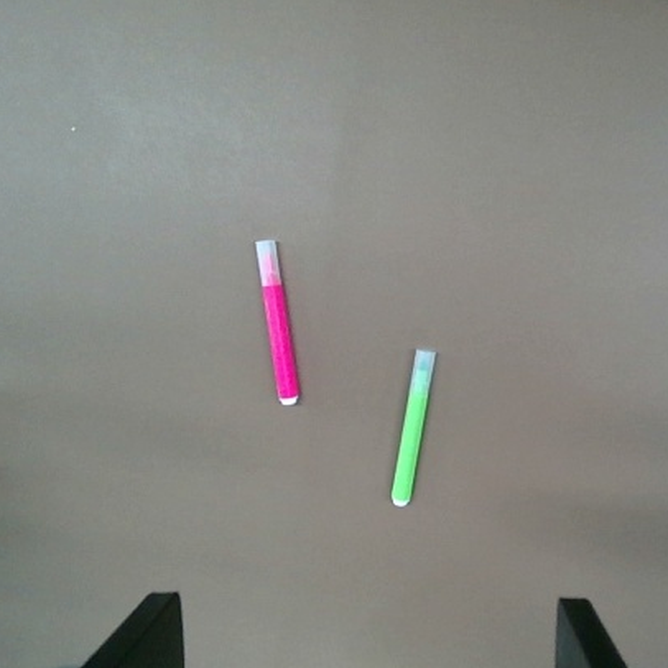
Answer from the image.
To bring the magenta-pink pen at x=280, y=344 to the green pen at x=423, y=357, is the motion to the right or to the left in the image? right
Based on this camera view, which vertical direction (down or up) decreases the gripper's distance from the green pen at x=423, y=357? up
